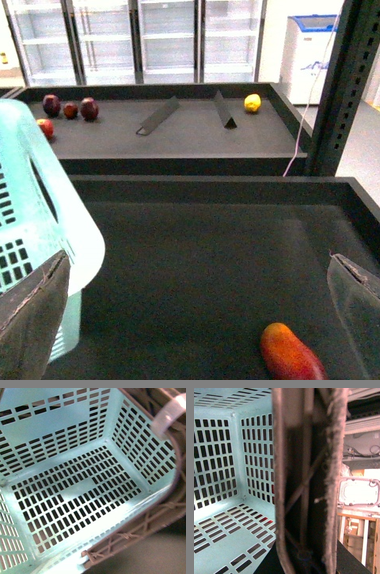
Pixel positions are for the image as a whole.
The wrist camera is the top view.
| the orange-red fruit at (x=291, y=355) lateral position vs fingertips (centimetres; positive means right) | 16 |
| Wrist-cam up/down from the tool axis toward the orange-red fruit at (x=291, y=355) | down |
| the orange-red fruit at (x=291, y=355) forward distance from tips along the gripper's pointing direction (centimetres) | 19 |
